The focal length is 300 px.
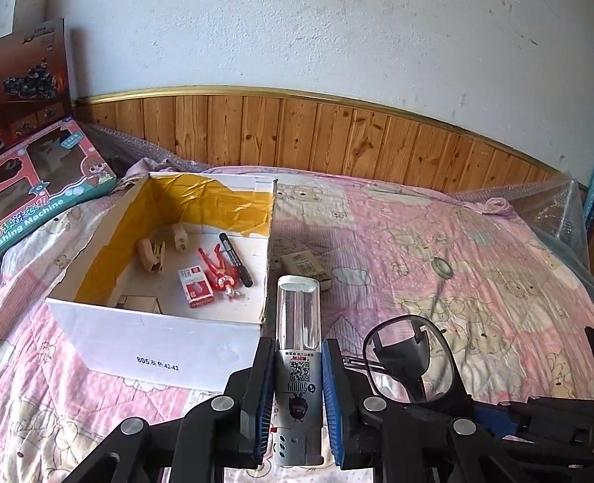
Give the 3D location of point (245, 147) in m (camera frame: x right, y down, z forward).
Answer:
(-0.135, -0.250, 0.754)

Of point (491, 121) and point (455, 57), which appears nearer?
point (455, 57)

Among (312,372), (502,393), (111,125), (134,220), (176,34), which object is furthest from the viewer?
(111,125)

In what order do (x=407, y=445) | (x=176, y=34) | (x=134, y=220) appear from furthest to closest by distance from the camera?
(x=176, y=34) > (x=134, y=220) > (x=407, y=445)

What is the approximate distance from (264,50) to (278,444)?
2.487 ft

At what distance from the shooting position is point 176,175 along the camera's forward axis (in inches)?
18.27

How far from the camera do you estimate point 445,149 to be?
2.470ft

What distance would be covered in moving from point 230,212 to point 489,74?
2.604 ft

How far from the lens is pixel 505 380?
0.323 meters

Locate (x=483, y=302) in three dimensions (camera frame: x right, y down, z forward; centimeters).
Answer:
(34.6, 10.5, 46.6)

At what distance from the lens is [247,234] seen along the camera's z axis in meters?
0.537

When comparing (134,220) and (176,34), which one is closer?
(134,220)

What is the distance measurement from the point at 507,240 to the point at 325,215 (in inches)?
21.05

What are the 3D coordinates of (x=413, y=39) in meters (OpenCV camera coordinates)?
(0.290, -0.521, 0.589)

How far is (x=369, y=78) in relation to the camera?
0.660 meters

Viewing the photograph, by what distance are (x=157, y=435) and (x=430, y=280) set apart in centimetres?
51.9

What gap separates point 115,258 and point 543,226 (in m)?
1.287

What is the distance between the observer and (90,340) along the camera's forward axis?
0.799ft

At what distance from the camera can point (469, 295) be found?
477 mm

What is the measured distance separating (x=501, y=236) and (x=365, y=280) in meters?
0.524

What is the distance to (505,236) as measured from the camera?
0.712 meters

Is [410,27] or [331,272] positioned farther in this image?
[410,27]

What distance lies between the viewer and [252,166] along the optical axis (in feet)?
2.551
